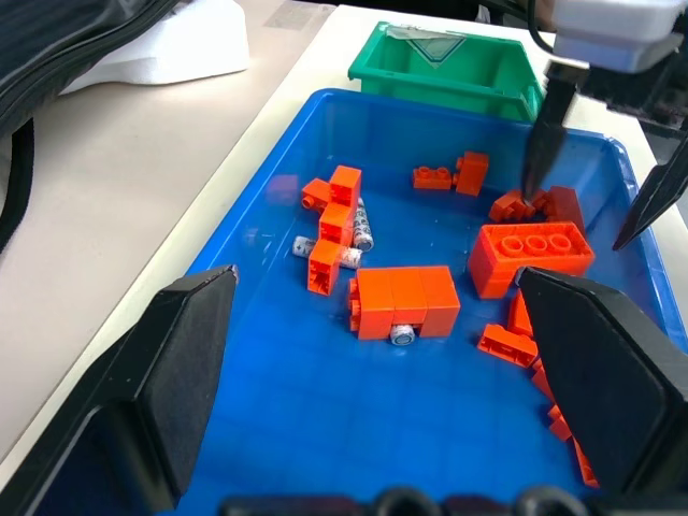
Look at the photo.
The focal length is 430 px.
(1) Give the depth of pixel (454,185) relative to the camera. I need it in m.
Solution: Roughly 0.341m.
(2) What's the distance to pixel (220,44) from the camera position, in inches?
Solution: Roughly 17.8in.
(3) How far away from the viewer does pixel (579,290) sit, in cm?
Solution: Roughly 7.9cm.
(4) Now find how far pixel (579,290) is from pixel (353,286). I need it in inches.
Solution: Roughly 6.5in.
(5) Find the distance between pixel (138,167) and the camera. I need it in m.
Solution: Roughly 0.356m.
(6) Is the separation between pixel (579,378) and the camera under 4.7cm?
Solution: No.
